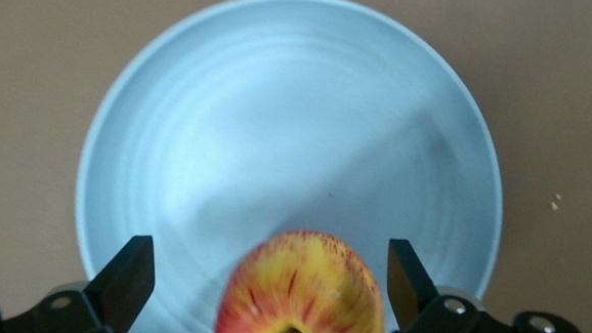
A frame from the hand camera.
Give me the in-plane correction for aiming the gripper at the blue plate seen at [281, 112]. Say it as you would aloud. Right zero centimetres, then up six centimetres
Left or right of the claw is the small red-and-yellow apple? Right
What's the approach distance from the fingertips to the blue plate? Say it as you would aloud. Five centimetres
